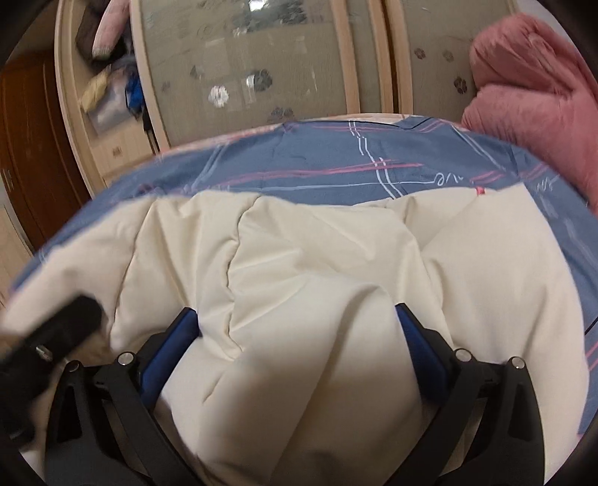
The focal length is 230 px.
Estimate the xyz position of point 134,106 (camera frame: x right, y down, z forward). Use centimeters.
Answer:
(-69.8, -59.6, 67.6)

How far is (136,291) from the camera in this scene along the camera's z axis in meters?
0.102

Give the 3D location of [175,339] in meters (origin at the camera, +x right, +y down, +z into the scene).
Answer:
(-0.051, 0.040, 0.081)

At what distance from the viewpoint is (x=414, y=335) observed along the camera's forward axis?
0.269ft

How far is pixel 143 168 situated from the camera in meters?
0.607

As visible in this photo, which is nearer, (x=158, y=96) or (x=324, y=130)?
(x=324, y=130)

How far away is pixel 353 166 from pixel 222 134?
2.170ft

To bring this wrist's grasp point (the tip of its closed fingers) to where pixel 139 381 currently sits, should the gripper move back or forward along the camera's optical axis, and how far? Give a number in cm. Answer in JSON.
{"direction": "back", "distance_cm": 7.5}

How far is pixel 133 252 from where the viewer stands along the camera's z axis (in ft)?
0.363

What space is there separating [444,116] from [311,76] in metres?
0.575

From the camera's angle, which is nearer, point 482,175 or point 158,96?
point 482,175

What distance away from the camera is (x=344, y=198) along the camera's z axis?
27.2 centimetres

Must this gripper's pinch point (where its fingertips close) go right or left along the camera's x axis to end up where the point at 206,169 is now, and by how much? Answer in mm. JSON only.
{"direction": "left", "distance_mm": 174}

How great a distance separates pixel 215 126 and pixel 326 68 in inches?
18.60

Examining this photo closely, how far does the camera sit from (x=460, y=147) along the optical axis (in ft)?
1.319

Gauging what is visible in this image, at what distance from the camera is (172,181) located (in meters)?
0.361

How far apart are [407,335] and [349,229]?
7.3 centimetres

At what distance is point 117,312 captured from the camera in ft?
0.311

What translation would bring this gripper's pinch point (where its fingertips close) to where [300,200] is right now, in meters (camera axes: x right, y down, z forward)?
(0.005, -0.091, 0.154)

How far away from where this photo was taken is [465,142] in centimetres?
42.6

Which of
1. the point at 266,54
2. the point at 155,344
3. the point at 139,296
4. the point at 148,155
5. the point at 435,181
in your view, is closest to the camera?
the point at 155,344

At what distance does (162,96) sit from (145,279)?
0.937m

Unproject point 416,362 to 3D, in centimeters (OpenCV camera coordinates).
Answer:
(5.0, 4.9, 7.7)

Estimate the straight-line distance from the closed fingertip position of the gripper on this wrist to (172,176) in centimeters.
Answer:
38.6

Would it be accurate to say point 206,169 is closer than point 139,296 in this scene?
No

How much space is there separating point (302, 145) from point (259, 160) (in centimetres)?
10.9

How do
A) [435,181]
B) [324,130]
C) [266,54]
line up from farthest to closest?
[266,54], [324,130], [435,181]
